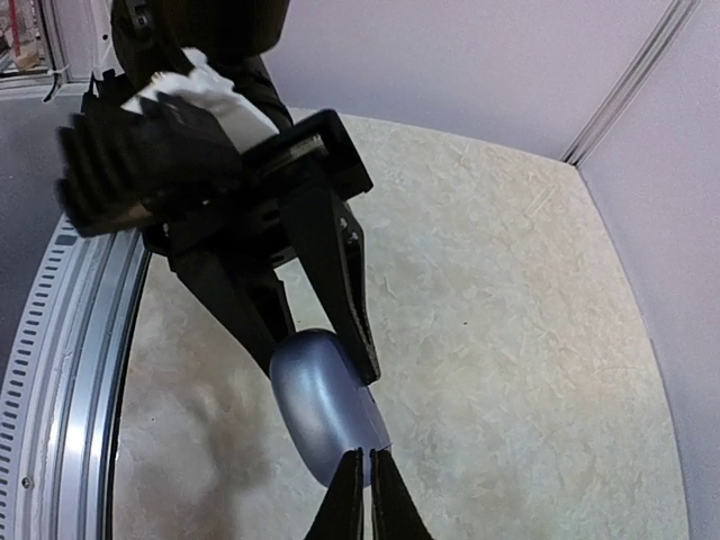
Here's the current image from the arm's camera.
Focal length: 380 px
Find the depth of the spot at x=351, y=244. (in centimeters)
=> approximately 17.0 cm
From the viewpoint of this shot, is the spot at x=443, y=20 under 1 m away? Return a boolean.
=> true
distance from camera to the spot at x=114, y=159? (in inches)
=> approximately 2.5 in
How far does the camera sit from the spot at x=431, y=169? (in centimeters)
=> approximately 55.3 cm
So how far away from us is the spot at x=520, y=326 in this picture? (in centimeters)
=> approximately 43.6 cm
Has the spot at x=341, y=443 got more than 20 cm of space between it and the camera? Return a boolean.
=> false
